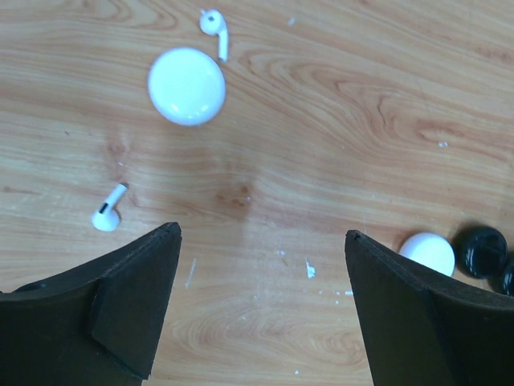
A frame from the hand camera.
Input: By how much should the gripper move forward to bring its tips level with the black puck at (480, 245)?
Output: roughly 61 mm
Input: The gripper must shift which way to line up with the black puck at (480, 245), left or right?
Output: right
